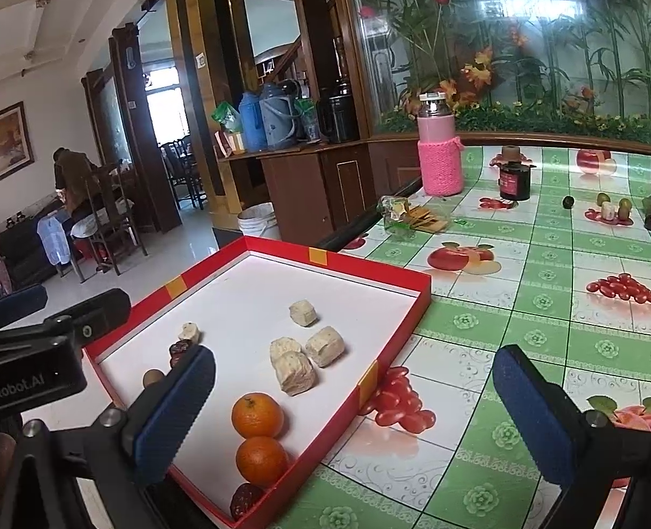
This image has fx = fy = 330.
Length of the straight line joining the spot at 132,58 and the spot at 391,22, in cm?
The distance is about 306.4 cm.

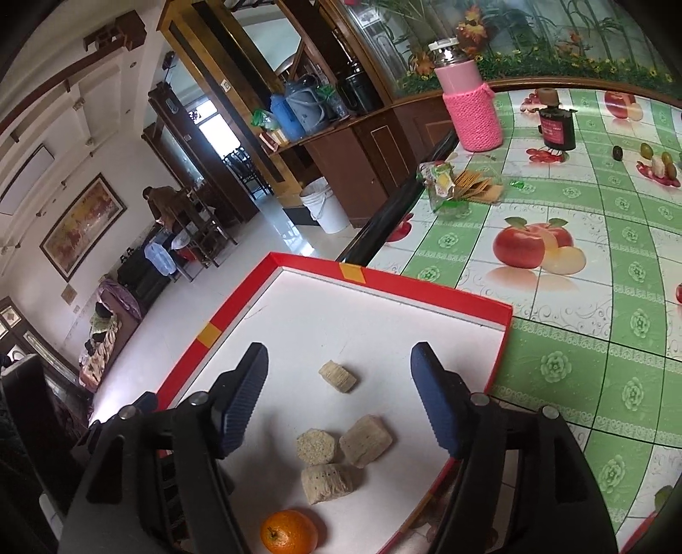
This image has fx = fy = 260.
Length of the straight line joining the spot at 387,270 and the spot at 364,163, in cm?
The distance is about 127.0 cm.

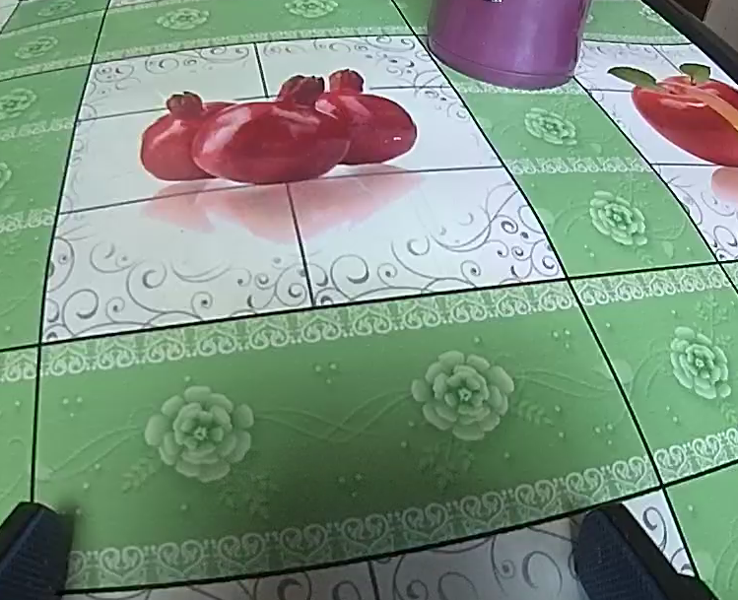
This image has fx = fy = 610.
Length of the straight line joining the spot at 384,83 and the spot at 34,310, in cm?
The distance is about 14.3 cm.

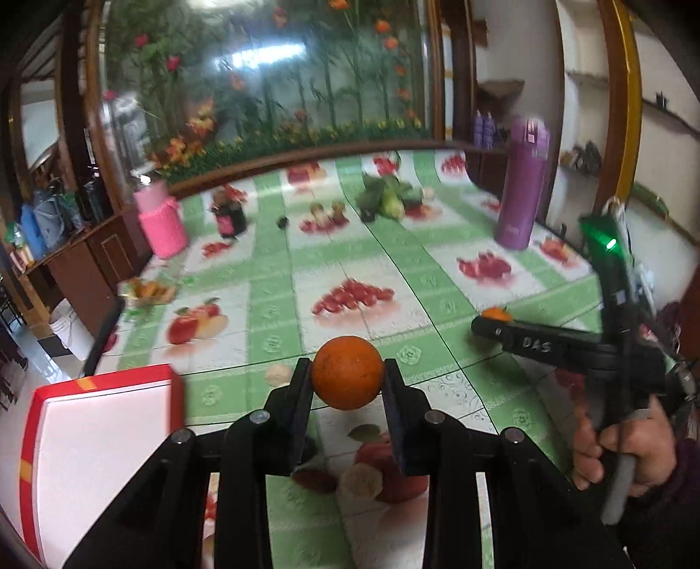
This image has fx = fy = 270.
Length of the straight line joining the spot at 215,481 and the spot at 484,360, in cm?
The distance is about 25.9 cm.

